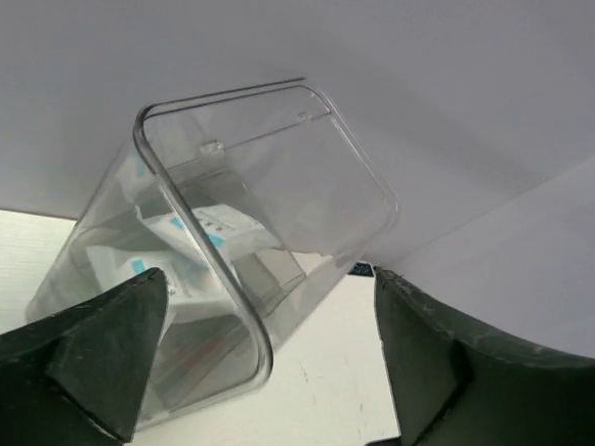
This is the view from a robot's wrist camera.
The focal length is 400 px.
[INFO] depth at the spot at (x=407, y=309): 4 in
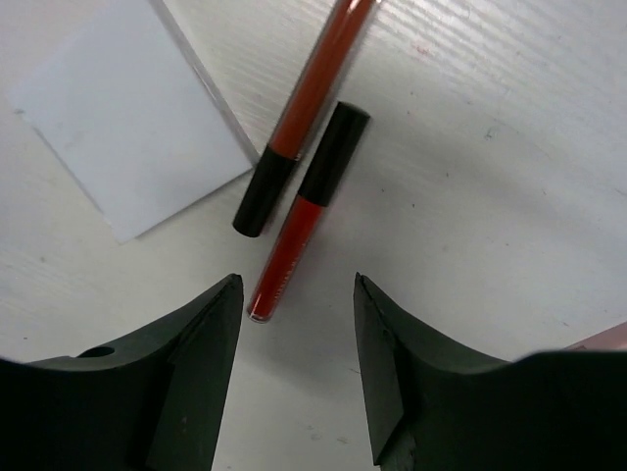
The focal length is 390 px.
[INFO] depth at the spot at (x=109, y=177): 6 in
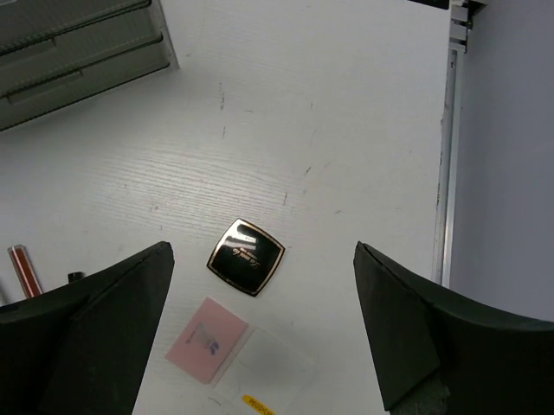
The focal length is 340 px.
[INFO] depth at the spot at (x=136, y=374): 4 in
